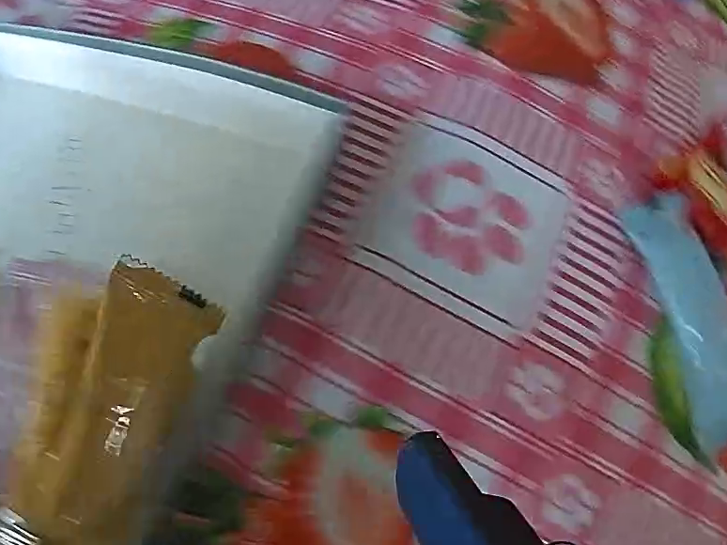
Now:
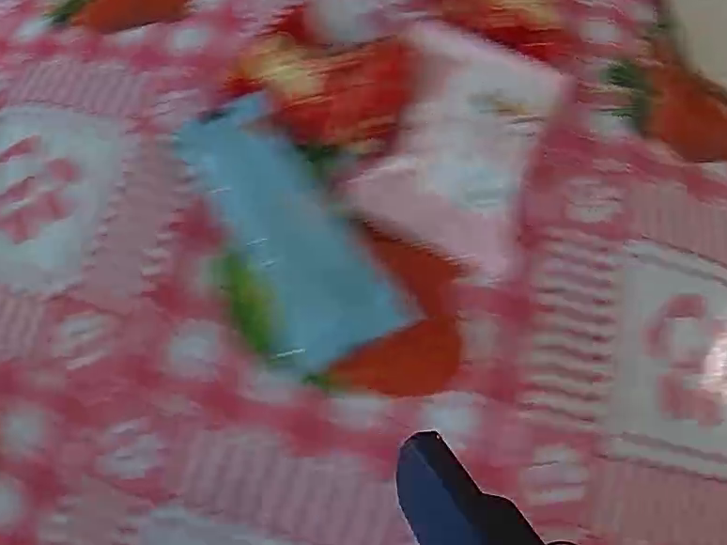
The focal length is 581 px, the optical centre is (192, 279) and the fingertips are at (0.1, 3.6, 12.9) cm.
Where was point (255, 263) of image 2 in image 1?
[677, 350]
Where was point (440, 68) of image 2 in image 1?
out of view
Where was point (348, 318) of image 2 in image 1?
out of view
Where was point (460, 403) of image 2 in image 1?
out of view
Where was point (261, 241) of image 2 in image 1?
[690, 334]
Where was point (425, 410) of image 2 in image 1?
out of view
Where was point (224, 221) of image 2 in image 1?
[652, 306]
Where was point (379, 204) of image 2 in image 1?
out of view
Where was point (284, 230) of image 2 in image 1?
[711, 331]
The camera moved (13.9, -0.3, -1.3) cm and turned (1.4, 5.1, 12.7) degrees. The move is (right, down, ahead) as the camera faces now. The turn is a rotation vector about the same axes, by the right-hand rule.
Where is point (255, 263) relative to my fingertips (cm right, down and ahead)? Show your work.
Match in image 1: (677, 350)
Lens distortion: too large to triangulate
Depth ≈ 16.9 cm
Right of the camera = (x - centre x) · depth / focal length = (255 - 192) · 16.9 / 581 = 1.8 cm
Down from the camera = (y - centre y) · depth / focal length = (263 - 279) · 16.9 / 581 = -0.5 cm
Offset = (right, down, depth) - fingertips = (1.8, -0.5, 16.9) - (0.1, 3.6, 12.9) = (1.7, -4.1, 4.0) cm
Between the fingers? no
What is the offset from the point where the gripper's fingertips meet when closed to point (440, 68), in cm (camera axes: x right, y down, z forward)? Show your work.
Match in image 1: out of view, so can't triangulate
Depth ≈ 16.8 cm
Right of the camera ≈ 8.1 cm
Down from the camera ≈ -6.9 cm
Offset = (right, down, depth) - fingertips = (8.1, -6.9, 16.8) - (0.1, 3.6, 12.9) = (8.0, -10.5, 3.9) cm
Between the fingers? no
